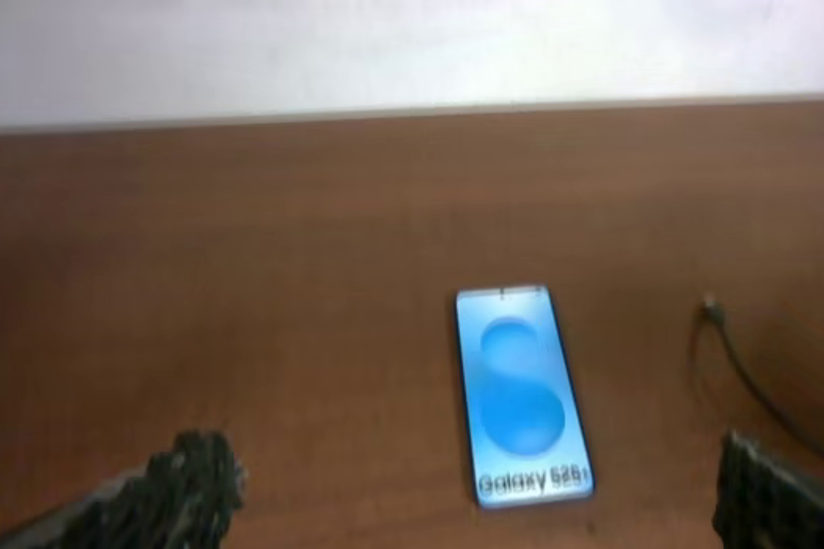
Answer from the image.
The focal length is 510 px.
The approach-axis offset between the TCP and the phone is 19 centimetres.
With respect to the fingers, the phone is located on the right.
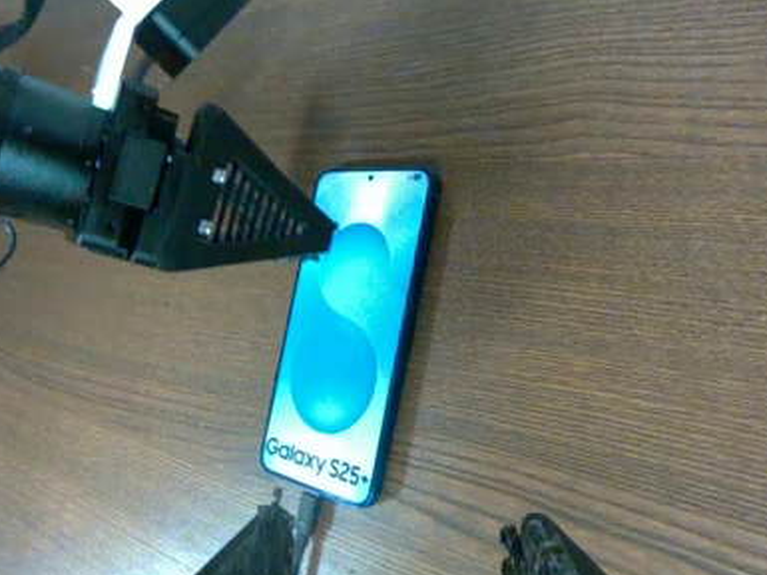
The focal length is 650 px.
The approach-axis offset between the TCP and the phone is 21 centimetres.
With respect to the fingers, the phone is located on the left.
